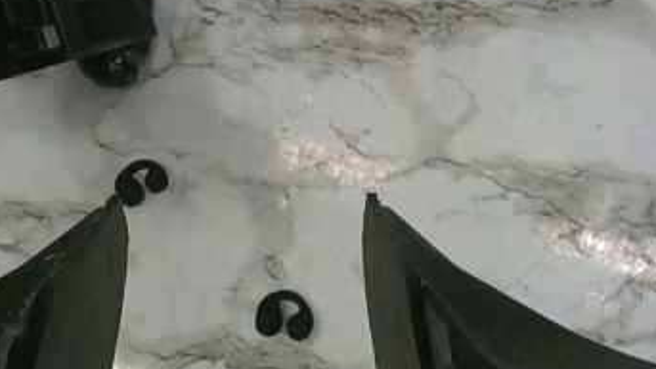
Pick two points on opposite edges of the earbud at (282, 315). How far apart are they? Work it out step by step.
Physical span ≈ 2.6 cm
Edges: (257, 315), (312, 315)
Span in pixels = 312 - 257 = 55 px
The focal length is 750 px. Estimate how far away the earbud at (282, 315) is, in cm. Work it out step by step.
Distance from the camera = focal length * physical span / span in pixels = 750 * 2.6 / 55 = 35.5 cm
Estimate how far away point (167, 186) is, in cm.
37.6
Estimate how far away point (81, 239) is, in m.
0.12
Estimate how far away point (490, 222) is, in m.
0.34
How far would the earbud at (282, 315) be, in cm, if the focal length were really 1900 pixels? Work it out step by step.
Distance from the camera = focal length * physical span / span in pixels = 1900 * 2.6 / 55 = 89.8 cm
